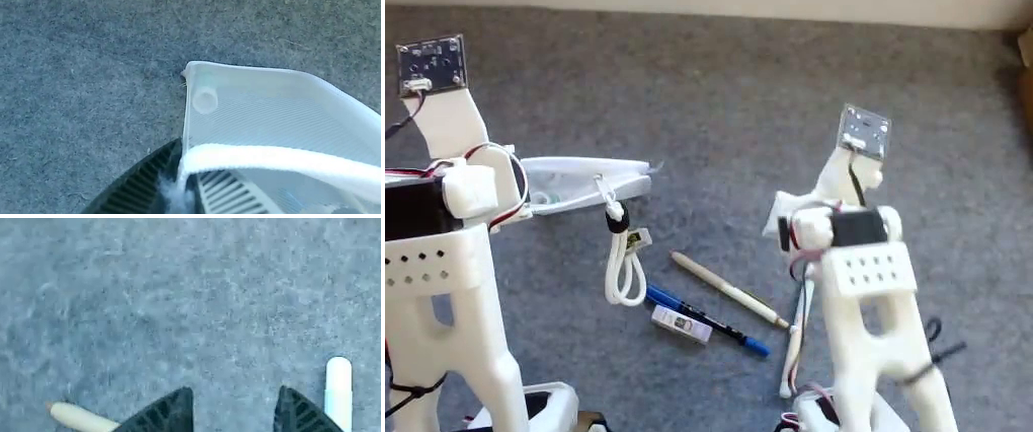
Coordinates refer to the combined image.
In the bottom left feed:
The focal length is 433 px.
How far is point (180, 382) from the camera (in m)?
0.220
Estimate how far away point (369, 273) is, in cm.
20.3
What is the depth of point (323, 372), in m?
0.206
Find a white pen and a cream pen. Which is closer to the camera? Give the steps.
White pen: pixel (339, 389), depth ≈ 19.5 cm
Cream pen: pixel (84, 422), depth ≈ 22.4 cm
Compare the depths: 19.5 < 22.4
Closer: white pen
